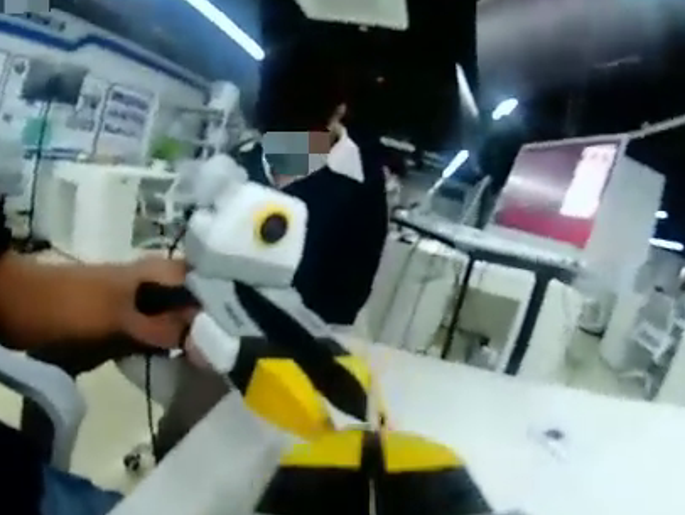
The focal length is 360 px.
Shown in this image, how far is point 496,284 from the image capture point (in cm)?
179.7

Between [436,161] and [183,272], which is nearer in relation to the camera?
[183,272]

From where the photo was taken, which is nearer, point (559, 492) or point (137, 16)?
point (559, 492)

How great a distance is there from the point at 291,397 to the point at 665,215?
5880 mm

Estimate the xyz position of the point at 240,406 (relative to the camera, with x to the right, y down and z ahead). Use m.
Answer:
(-0.089, 0.125, 0.275)

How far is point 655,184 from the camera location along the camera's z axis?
11.046ft

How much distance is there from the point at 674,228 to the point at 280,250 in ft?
19.413

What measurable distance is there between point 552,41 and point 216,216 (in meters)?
0.738

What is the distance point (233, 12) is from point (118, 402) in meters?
3.912

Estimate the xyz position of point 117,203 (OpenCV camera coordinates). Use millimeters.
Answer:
(-1890, -470, 2509)

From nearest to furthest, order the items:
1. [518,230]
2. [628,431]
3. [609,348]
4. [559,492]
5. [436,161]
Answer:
[559,492], [628,431], [518,230], [609,348], [436,161]

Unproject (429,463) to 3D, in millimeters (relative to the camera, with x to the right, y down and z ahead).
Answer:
(22, 54, 80)

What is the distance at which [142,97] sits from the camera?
439.5 centimetres

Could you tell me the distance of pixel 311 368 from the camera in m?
0.207

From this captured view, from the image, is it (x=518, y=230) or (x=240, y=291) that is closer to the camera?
(x=240, y=291)

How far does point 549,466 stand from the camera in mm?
248

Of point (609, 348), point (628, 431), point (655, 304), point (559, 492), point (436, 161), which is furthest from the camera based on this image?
point (436, 161)

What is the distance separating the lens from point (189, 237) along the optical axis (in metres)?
0.231

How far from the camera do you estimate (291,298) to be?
255 millimetres

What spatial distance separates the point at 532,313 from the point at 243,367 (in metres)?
0.714

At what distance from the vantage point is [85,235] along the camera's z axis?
237.1 cm

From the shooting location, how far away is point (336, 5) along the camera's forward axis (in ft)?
8.255

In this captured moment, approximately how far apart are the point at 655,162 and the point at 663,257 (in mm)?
1412
